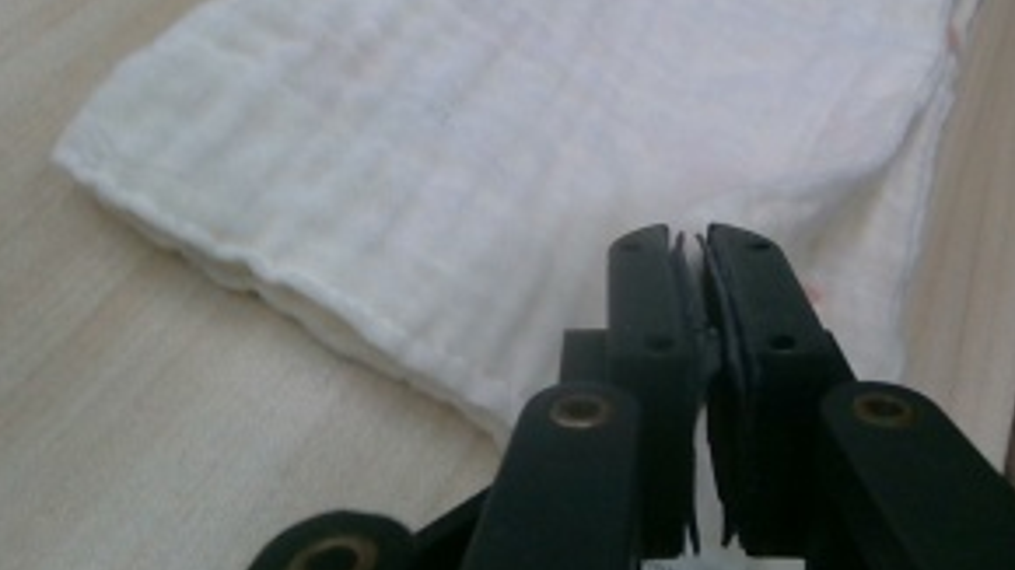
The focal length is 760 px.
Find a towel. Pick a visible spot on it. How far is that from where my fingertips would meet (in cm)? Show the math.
Where the fingertips would meet: pixel (681, 292), depth ≈ 11.4 cm
Towel: pixel (614, 26), depth ≈ 17.0 cm
Forward = object depth - fingertip depth = 17.0 - 11.4 = 5.6 cm
Right of the fingertips ≈ -1.0 cm
Down from the fingertips ≈ -5.6 cm
Distance = sqrt(forward^2 + right^2 + down^2) = sqrt(5.6^2 + (-1.0)^2 + (-5.6)^2) = 8.0 cm
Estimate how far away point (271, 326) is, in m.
0.12
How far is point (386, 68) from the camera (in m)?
0.15
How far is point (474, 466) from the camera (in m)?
0.12
